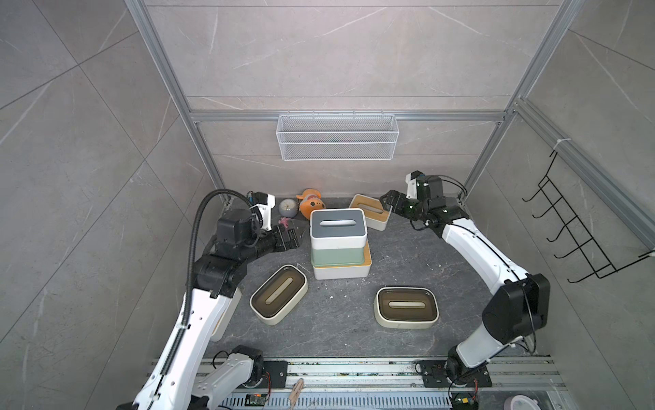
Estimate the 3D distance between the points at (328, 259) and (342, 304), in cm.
17.2
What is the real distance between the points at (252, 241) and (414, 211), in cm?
45.0
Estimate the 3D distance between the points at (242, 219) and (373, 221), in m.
0.68
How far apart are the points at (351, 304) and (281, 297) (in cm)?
24.7
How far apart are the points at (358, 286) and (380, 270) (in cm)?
11.5
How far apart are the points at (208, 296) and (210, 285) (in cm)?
2.3
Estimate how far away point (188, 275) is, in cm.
42.7
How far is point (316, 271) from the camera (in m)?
0.90
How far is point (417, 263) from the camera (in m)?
1.00
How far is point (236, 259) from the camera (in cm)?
48.6
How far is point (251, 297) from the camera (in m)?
0.84
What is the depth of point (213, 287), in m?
0.43
